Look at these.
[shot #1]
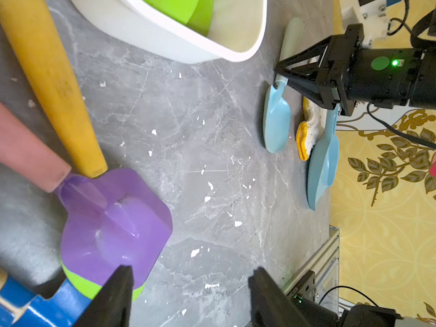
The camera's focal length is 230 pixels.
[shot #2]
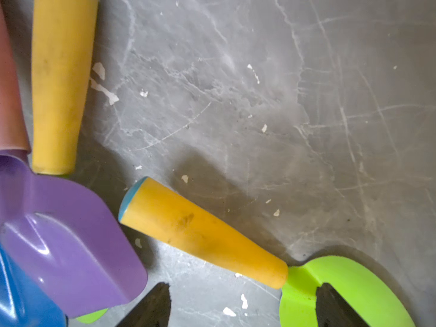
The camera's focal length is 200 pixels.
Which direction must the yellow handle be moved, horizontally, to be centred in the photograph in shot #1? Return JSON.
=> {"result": "right"}
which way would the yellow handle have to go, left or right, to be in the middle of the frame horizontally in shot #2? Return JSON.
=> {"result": "right"}
